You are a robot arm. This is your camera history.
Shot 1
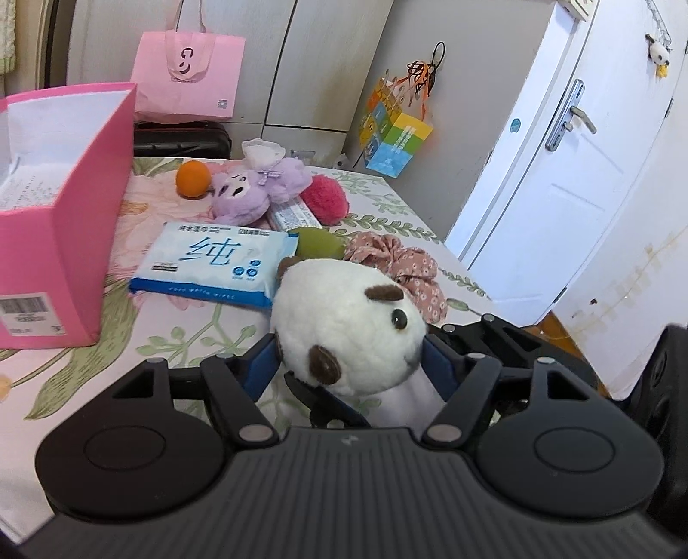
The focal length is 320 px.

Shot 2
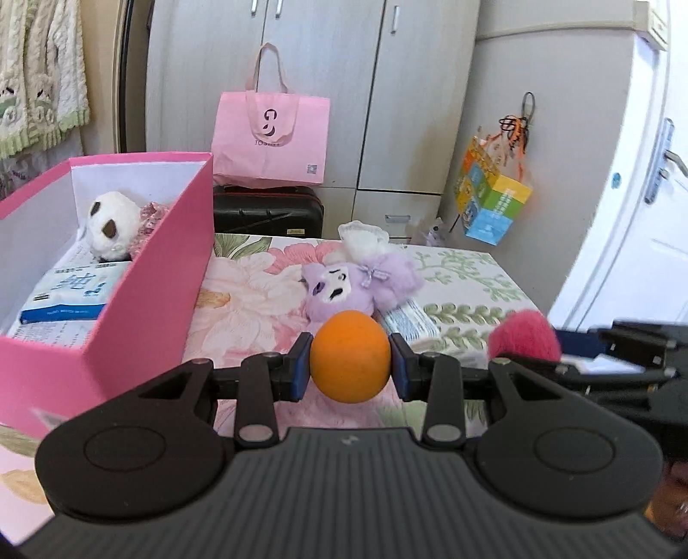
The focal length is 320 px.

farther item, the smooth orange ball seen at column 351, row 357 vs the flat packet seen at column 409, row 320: The flat packet
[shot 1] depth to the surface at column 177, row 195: 31.9 centimeters
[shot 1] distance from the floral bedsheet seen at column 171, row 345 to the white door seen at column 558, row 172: 97.6 centimeters
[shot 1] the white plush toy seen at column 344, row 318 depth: 12.6 centimeters
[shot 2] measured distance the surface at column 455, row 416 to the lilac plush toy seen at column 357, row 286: 20.1 centimeters
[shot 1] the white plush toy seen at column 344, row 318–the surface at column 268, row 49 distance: 102.4 centimeters
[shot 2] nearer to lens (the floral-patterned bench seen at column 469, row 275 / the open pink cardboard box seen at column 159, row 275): The open pink cardboard box
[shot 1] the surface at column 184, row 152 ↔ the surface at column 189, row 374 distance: 82.2 centimeters
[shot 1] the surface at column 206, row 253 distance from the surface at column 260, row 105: 91.6 centimeters
